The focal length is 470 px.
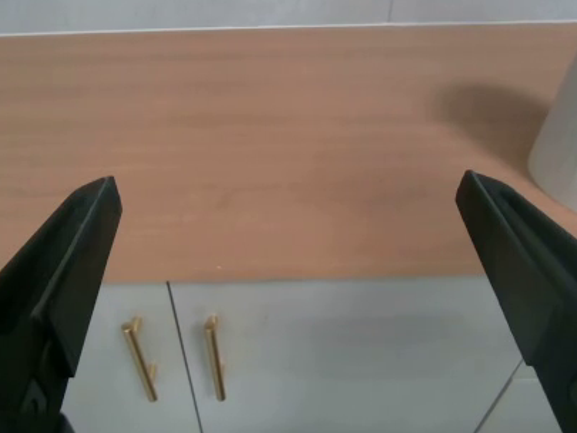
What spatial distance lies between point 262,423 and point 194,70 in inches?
21.52

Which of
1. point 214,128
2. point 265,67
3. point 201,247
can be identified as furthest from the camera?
point 265,67

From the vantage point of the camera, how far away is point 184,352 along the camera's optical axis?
50.0cm

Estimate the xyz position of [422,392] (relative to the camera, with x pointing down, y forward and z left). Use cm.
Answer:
(22.9, 61.6, -17.3)

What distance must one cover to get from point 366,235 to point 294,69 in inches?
14.97

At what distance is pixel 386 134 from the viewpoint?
591mm

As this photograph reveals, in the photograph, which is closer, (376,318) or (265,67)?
(376,318)

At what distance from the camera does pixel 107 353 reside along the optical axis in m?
0.492

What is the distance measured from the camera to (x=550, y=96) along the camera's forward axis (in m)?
0.675

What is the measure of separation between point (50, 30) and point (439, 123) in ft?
2.369

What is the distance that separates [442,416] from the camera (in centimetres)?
68.1

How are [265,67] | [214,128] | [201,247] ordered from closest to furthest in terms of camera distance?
[201,247] → [214,128] → [265,67]

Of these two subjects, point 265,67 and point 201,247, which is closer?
point 201,247

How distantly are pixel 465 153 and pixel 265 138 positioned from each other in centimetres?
24.0

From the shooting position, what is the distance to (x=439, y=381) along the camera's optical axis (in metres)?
0.595

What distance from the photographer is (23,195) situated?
0.489 m

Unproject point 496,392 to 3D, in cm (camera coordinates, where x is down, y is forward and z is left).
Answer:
(23.5, 63.6, -27.6)

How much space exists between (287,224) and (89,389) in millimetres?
329

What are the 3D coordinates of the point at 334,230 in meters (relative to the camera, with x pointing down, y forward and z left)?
(0.013, 0.460, -0.043)

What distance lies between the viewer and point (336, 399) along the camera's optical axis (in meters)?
0.616

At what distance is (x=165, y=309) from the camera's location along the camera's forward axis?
1.434ft

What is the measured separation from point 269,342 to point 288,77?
406 millimetres

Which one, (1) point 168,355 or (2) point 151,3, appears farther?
(2) point 151,3
